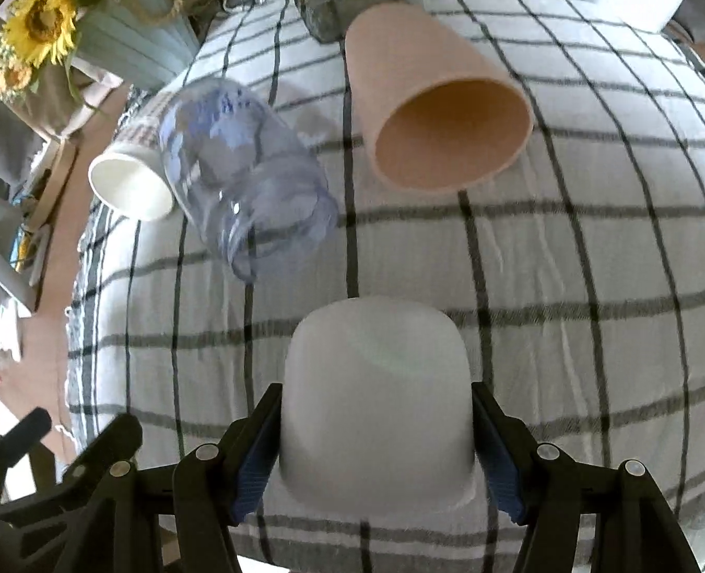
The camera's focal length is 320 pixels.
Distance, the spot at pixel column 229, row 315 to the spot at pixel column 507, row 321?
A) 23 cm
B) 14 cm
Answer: B)
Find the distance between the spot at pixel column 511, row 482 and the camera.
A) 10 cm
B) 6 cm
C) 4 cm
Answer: B)
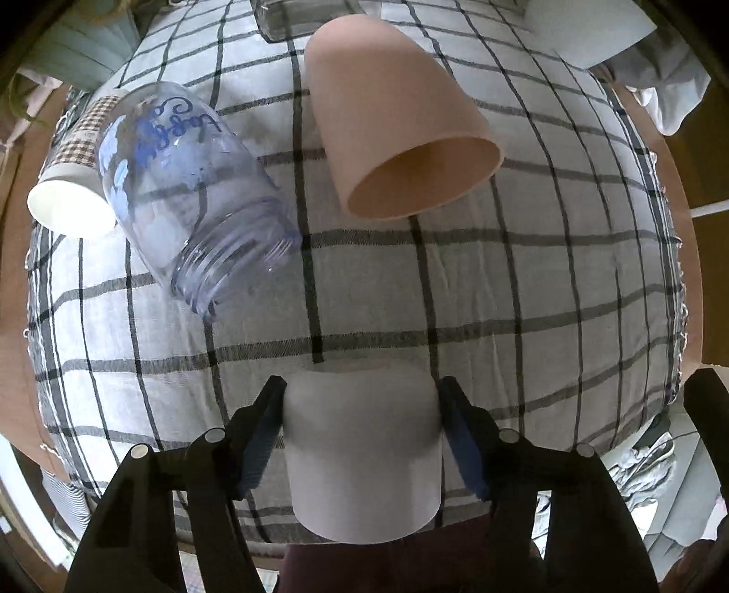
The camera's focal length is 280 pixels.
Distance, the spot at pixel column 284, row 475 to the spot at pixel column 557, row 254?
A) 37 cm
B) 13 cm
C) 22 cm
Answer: C)
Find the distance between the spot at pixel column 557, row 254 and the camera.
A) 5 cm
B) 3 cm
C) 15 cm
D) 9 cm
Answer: C)
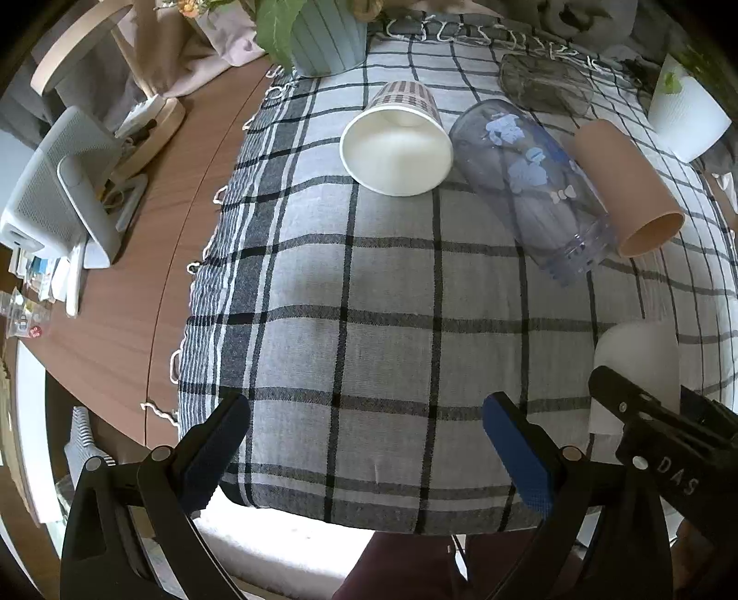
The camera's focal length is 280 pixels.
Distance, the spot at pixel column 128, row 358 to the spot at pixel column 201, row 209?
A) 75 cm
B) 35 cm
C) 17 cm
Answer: C)
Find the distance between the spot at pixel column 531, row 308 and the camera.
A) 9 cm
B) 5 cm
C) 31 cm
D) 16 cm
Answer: D)
